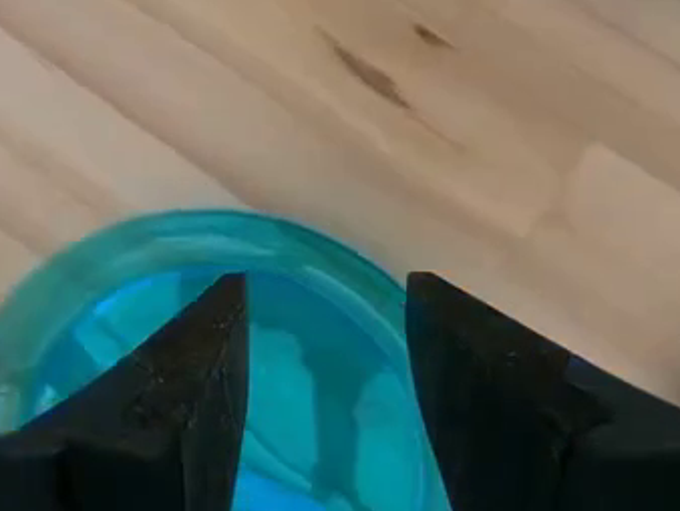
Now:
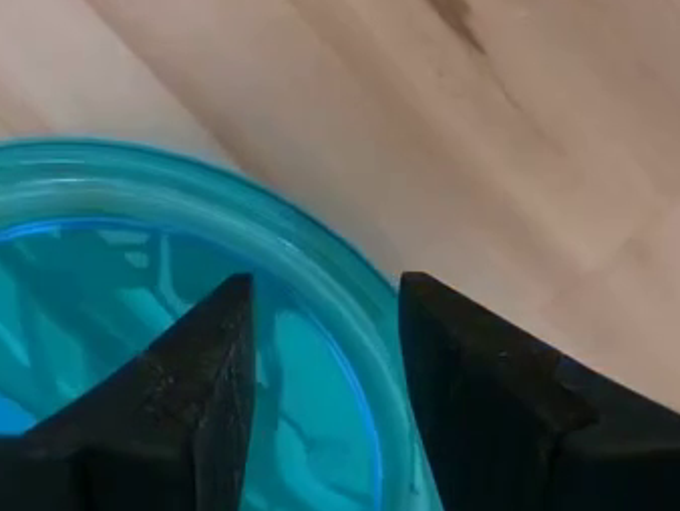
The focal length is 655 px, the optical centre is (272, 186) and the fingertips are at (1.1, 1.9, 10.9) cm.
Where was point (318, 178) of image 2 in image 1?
[321, 209]
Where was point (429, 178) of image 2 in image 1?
[397, 195]
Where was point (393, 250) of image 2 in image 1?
[392, 253]
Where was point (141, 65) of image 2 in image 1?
[181, 155]
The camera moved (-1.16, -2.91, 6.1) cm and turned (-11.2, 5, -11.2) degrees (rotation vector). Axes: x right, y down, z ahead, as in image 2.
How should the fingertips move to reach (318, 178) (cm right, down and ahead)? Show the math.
Match in image 1: (321, 209)
Lens distortion: small
Corrected for the turn = (321, 209) rotated by (11.2, -5, 11.2) degrees = (271, 85)
Parallax in y = 85 − 178 = -93 px
Pixels from centre = 85 − 186 = -101 px
Depth = (focal length × move down − pixels from centre × move ahead) ÷ parallax = (655 × (-2.91) − (-101) × 6.1) ÷ (-93) = (-1906.05 − (-616.1)) ÷ (-93) = -1289.95 ÷ (-93) = 13.9 cm
Right of the camera = (x − centre x) × depth ÷ focal length = (318 − 272) × 13.9 ÷ 655 = 1.0 cm
Down from the camera = (y − centre y) × depth ÷ focal length = (178 − 186) × 13.9 ÷ 655 = -0.2 cm
From the fingertips = (right, down, depth) − fingertips = (1.0, -0.2, 13.9) − (1.1, 1.9, 10.9) = (-0.1, -2.1, 3.0) cm
Between the fingers? no
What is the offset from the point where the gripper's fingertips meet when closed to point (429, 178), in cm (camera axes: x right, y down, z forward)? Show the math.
Match in image 1: (397, 195)
Lens distortion: small
Corrected for the turn = (397, 195) rotated by (11.2, -5, 11.2) degrees = (348, 86)
Parallax in y = 86 − 178 = -92 px
Pixels from centre = 86 − 186 = -100 px
Depth = (focal length × move down − pixels from centre × move ahead) ÷ parallax = (655 × (-2.91) − (-100) × 6.1) ÷ (-92) = (-1906.05 − (-610)) ÷ (-92) = -1296.05 ÷ (-92) = 14.1 cm
Right of the camera = (x − centre x) × depth ÷ focal length = (429 − 272) × 14.1 ÷ 655 = 3.4 cm
Down from the camera = (y − centre y) × depth ÷ focal length = (178 − 186) × 14.1 ÷ 655 = -0.2 cm
From the fingertips = (right, down, depth) − fingertips = (3.4, -0.2, 14.1) − (1.1, 1.9, 10.9) = (2.3, -2.1, 3.2) cm
Between the fingers? no
